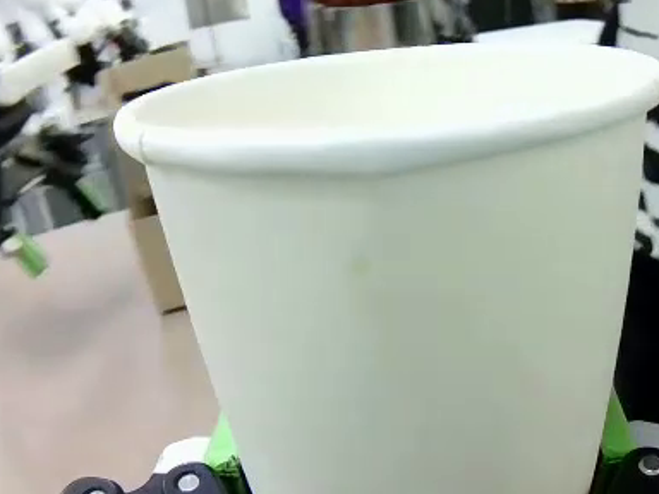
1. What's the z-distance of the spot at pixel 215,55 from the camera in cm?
~602.5 cm
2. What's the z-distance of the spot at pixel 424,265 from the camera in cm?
~6.3 cm
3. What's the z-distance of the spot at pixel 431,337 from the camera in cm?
~6.7 cm
